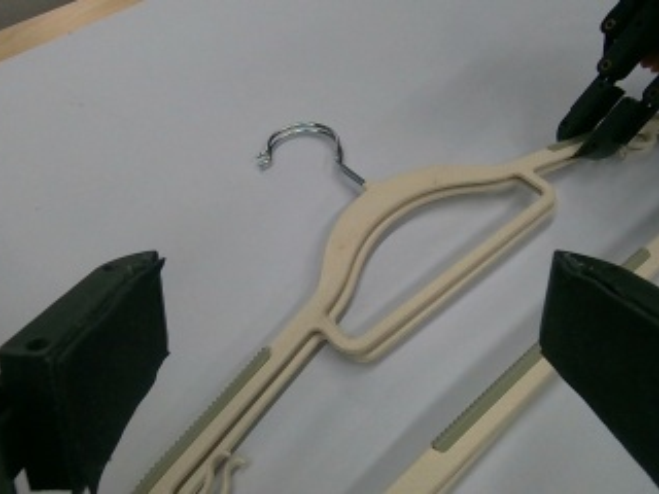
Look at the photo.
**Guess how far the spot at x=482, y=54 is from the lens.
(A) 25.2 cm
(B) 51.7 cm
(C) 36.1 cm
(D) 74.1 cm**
(C)

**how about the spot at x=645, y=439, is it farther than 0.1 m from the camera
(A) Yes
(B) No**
(B)

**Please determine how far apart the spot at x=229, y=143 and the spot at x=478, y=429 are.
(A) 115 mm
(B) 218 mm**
(B)

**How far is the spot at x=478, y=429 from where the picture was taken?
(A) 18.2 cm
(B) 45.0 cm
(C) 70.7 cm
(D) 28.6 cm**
(A)

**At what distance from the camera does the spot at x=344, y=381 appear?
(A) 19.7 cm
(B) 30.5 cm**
(A)

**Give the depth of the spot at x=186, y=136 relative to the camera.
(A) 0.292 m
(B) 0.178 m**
(A)

